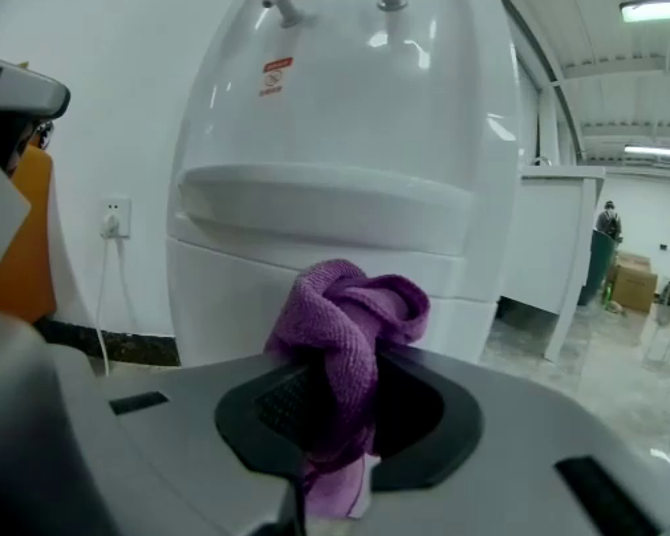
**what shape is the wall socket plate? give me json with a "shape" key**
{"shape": "rectangular"}

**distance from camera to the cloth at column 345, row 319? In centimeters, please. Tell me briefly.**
9.1cm.

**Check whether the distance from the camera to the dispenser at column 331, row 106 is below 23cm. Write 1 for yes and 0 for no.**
1

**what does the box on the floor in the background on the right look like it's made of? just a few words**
brown cardboard

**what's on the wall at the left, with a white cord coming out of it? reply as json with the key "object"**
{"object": "power outlet with a plug in it"}

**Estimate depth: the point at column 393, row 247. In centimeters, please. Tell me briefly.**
Roughly 10.2cm.

